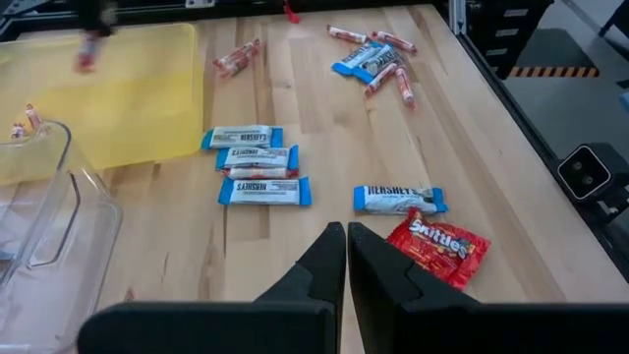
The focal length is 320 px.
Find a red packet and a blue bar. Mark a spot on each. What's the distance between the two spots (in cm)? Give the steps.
Red packet: pixel (437, 240), depth ≈ 29.3 cm
Blue bar: pixel (398, 200), depth ≈ 32.0 cm
Offset in the image plane ≈ 4.7 cm
Depth offset = 32.0 − 29.3 = 2.7 cm
Straight-line distance = √(offset in the image plane² + depth offset²) = √(4.7² + 2.7²) = 5.4 cm
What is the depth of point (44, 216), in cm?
22.0
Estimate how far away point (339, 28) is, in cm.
53.7
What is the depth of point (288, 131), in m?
0.397
